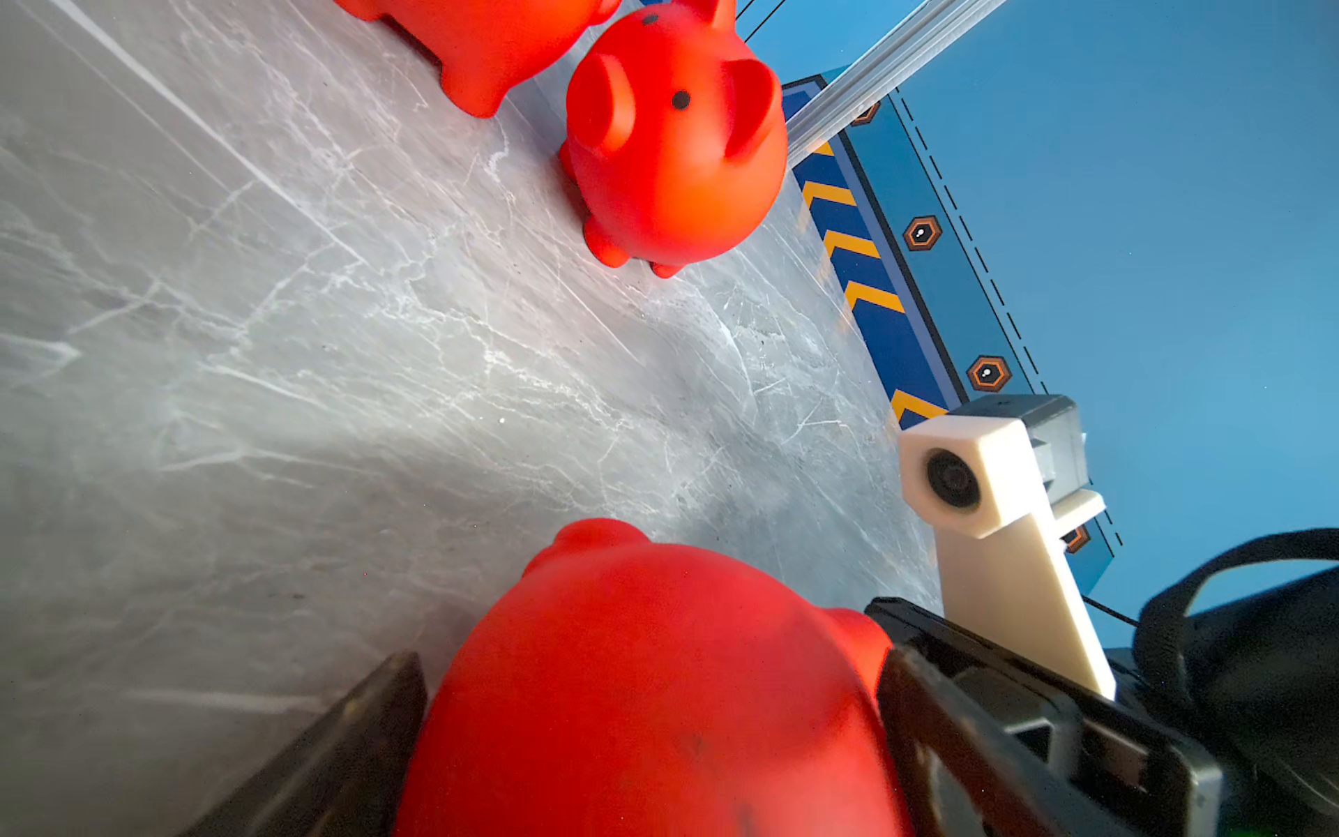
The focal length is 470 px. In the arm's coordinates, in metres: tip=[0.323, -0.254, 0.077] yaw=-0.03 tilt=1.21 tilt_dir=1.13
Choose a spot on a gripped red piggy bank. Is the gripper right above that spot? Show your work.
Gripped red piggy bank: at (657, 699)
Spot straight below the gripper: (655, 676)
Error right in the picture ≈ -0.019 m
Error up in the picture ≈ -0.005 m
Picture right, in the arm's axes = (cos(yaw), sin(yaw)) = (cos(-0.03), sin(-0.03)) = (1.000, -0.030)
Picture up, in the arm's axes = (-sin(yaw), cos(yaw)) = (0.030, 1.000)
Move = error right * picture right + error up * picture up = -0.019 * (1.000, -0.030) + (-0.005) * (0.030, 1.000) = (-0.019, -0.004) m
Target = tip + move = (0.323, -0.254) + (-0.019, -0.004) = (0.304, -0.258) m
Distance to move = sqrt((-0.019)^2 + (-0.004)^2) = 0.019 m
Lined up (within 0.02 m)? 0.019 < 0.02, so yes
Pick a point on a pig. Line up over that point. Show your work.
Pig: at (495, 42)
Spot straight below the gripper: (655, 676)
Error right in the picture ≈ -0.061 m
Error up in the picture ≈ 0.206 m
Picture right, in the arm's axes = (cos(yaw), sin(yaw)) = (cos(-0.03), sin(-0.03)) = (1.000, -0.030)
Picture up, in the arm's axes = (-sin(yaw), cos(yaw)) = (0.030, 1.000)
Move = error right * picture right + error up * picture up = -0.061 * (1.000, -0.030) + 0.206 * (0.030, 1.000) = (-0.055, 0.208) m
Target = tip + move = (0.323, -0.254) + (-0.055, 0.208) = (0.268, -0.046) m
Distance to move = sqrt((-0.055)^2 + 0.208^2) = 0.215 m
Lined up before moving (within 0.02 m)? 0.215 >= 0.02, so no
